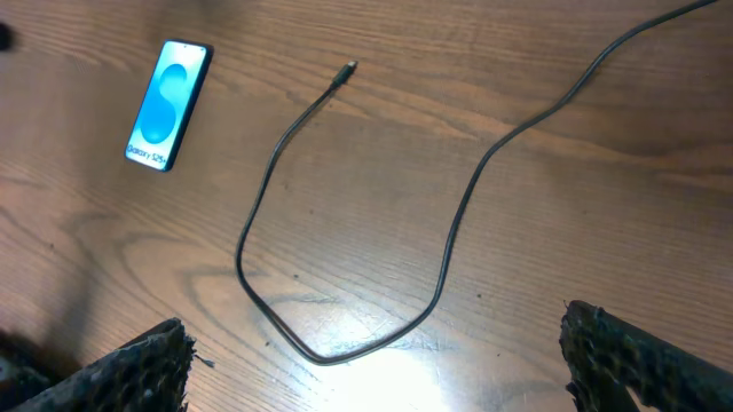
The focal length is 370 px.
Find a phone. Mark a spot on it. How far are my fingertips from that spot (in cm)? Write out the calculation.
Where the fingertips would meet: at (362, 340), depth: about 9.5 cm
Phone: at (184, 58), depth: about 44.3 cm
Ahead = object depth - fingertip depth = 44.3 - 9.5 = 34.8 cm
Right of the fingertips: about -21.4 cm
Down from the fingertips: about -20.9 cm
Distance = sqrt(ahead^2 + right^2 + down^2) = sqrt(34.8^2 + (-21.4)^2 + (-20.9)^2) = 45.9 cm
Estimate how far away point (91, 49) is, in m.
0.513
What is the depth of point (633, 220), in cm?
28.8
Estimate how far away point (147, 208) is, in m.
0.443
